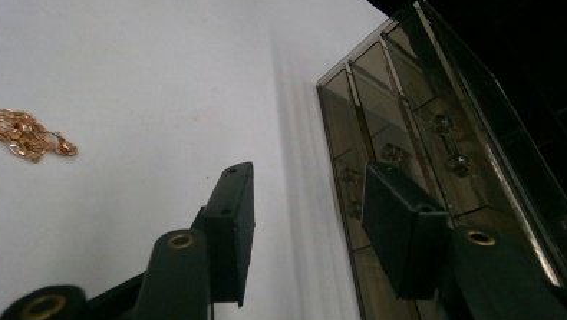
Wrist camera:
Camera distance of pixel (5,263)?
101 mm
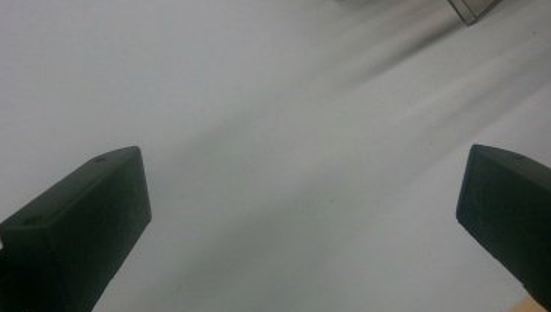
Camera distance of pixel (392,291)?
175 mm
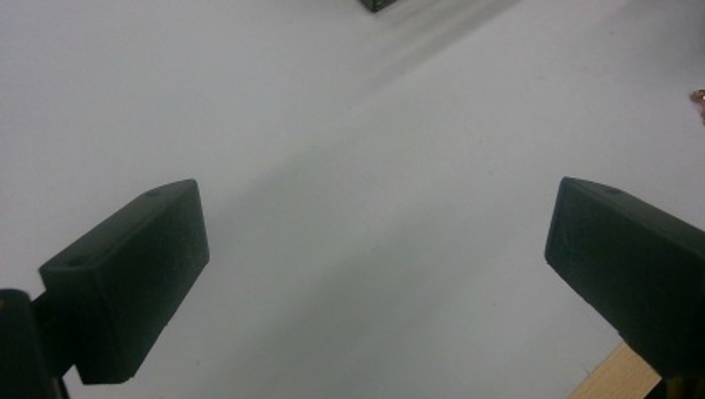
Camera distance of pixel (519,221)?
188 mm
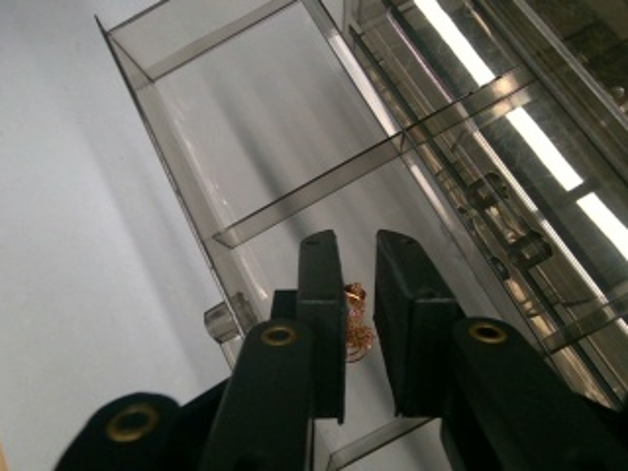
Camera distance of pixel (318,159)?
213 mm
